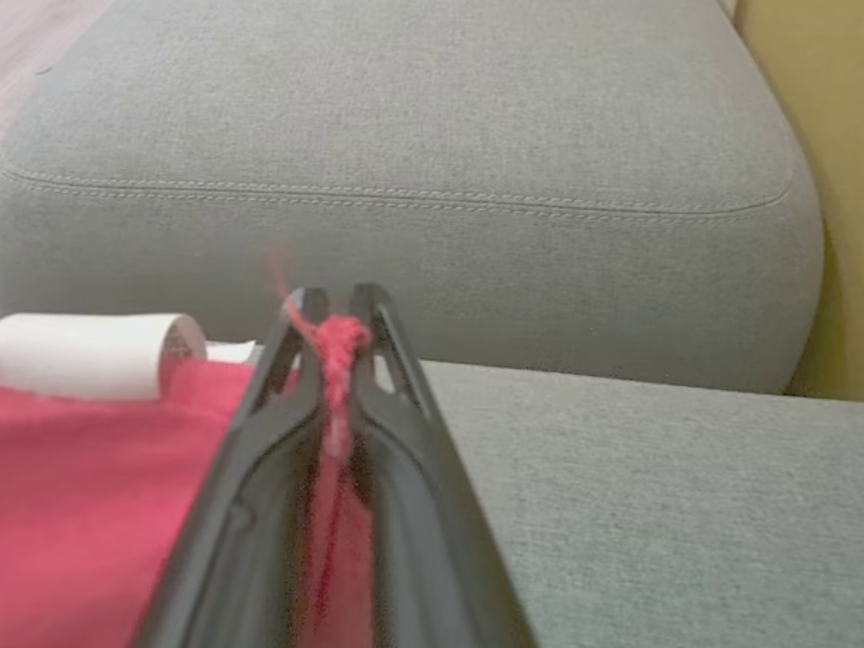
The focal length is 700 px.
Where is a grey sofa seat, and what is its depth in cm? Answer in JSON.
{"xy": [415, 85], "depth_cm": 45.0}
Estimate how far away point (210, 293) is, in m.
0.44
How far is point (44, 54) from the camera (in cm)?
135.2
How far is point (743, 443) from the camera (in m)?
0.24
